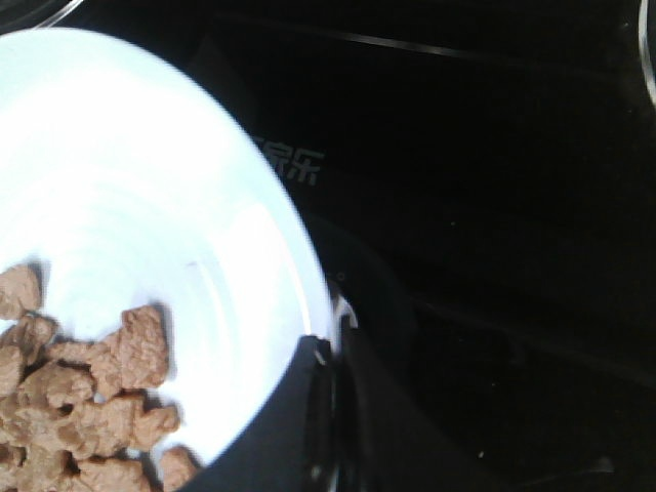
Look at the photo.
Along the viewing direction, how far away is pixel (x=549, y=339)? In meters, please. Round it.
0.18 m
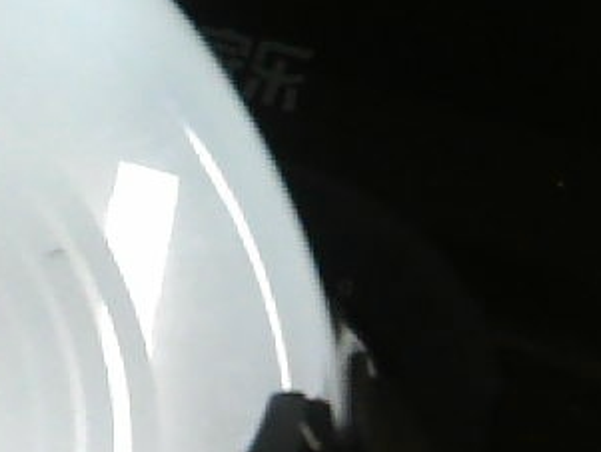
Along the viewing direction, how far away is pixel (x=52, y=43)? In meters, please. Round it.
0.14 m
